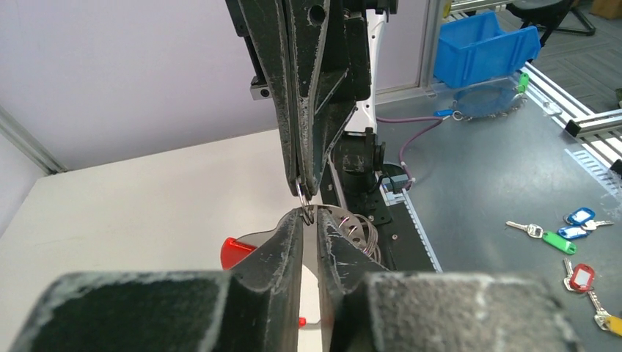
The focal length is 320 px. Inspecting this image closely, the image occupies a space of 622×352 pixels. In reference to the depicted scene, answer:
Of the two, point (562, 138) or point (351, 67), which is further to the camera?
point (562, 138)

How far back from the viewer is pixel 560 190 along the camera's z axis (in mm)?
566

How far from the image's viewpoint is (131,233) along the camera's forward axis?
63.9 centimetres

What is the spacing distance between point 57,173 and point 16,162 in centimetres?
9.7

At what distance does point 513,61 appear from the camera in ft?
2.572

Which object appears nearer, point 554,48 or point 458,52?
point 458,52

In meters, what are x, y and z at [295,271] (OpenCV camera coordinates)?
(-0.005, 0.026, 0.086)

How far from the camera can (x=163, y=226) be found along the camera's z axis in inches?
25.16

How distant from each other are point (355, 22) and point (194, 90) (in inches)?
26.92

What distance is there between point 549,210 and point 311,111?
57.9 cm

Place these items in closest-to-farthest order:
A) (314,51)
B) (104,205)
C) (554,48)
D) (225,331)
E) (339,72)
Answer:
(225,331) < (314,51) < (339,72) < (104,205) < (554,48)

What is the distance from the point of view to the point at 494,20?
2.744 feet

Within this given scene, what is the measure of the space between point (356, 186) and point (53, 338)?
1.876 feet

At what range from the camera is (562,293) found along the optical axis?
45.0cm

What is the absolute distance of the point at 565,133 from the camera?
2.143 feet

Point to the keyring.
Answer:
(308, 215)

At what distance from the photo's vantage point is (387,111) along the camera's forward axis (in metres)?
0.786

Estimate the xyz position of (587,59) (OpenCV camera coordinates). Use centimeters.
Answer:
(187.3, -80.6, 213.3)
